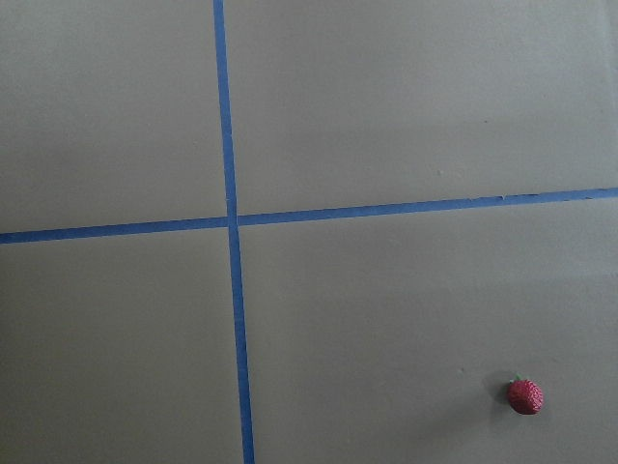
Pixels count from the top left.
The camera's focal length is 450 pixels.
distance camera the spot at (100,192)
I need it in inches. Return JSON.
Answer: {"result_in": 16.9}
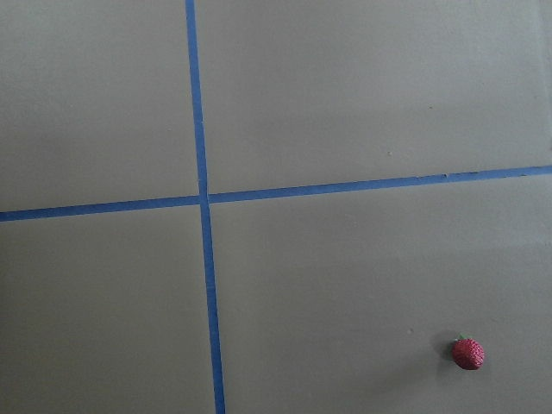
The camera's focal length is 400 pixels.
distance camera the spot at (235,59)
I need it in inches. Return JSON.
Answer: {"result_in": 17.6}
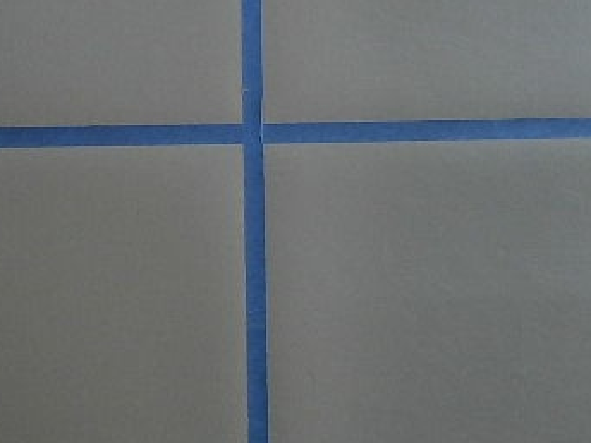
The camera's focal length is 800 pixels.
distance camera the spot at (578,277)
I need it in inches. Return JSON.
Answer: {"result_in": 15.6}
